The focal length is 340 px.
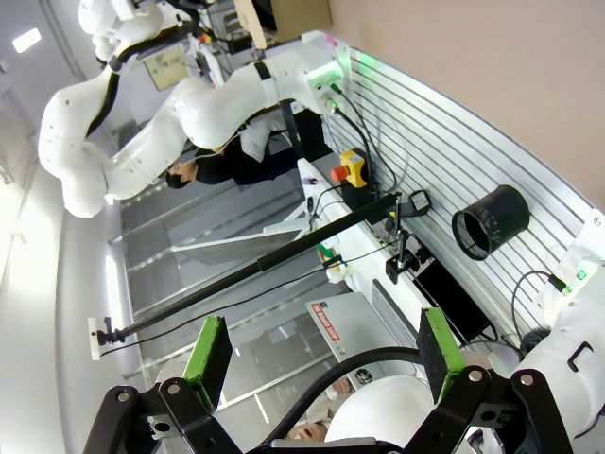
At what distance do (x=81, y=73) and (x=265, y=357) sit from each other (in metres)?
4.856

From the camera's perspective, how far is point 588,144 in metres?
0.182

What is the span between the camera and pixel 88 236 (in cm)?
284.1

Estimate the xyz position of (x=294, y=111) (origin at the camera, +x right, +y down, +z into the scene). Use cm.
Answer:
(-5.2, -80.6, 216.1)

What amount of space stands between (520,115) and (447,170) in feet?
1.207

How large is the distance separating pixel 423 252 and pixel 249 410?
2112mm

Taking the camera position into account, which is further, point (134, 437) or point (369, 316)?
point (369, 316)

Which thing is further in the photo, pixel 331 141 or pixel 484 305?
pixel 331 141

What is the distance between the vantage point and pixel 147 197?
3.848 meters

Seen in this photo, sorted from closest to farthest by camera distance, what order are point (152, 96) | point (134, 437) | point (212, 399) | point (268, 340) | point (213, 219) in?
point (134, 437), point (212, 399), point (268, 340), point (213, 219), point (152, 96)

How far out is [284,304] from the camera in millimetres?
2889

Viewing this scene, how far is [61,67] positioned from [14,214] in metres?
2.958

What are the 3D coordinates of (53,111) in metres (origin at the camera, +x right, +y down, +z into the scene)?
(-0.481, -0.237, 0.511)

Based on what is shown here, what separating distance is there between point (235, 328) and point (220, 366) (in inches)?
110.08

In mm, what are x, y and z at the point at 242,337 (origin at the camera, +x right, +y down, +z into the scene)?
(-493, 848, 2716)

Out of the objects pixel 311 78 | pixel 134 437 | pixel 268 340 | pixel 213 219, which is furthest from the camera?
pixel 213 219

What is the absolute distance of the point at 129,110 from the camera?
420.2 cm

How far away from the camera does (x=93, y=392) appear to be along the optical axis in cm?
182.8

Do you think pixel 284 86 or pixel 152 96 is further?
pixel 152 96

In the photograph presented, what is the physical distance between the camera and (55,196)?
2.457 meters

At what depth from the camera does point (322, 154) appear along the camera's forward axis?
2.447 m

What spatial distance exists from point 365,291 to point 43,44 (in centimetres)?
471.5

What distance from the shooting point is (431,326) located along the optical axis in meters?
0.114
